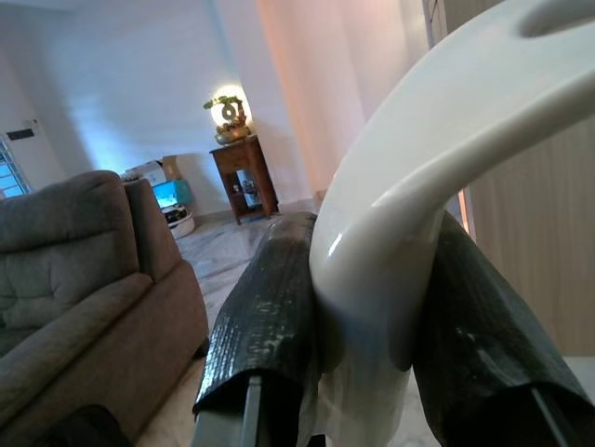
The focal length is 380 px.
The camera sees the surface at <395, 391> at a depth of 0.081 metres.
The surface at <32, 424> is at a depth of 0.892 metres.
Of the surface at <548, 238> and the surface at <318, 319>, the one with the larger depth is the surface at <548, 238>.
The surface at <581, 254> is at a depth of 0.971 metres.
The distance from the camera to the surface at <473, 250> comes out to 0.068 metres.
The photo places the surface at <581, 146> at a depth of 0.885 metres.
